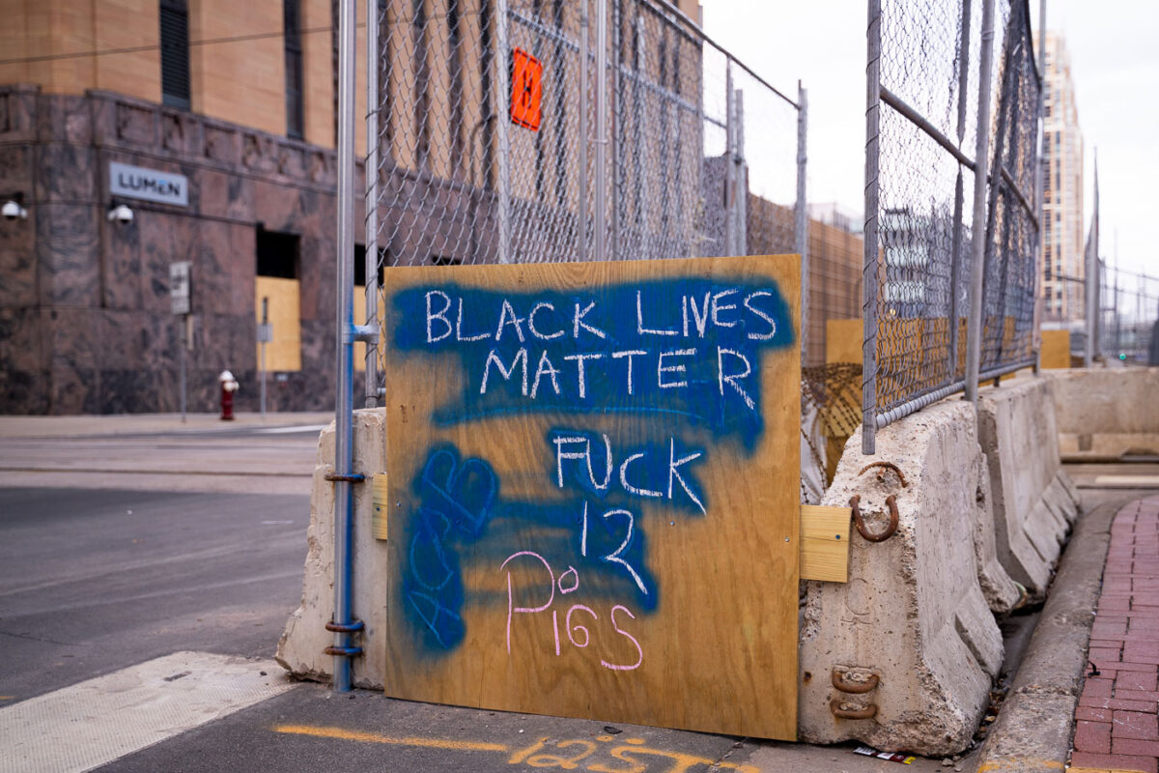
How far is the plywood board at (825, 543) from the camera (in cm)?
336.7
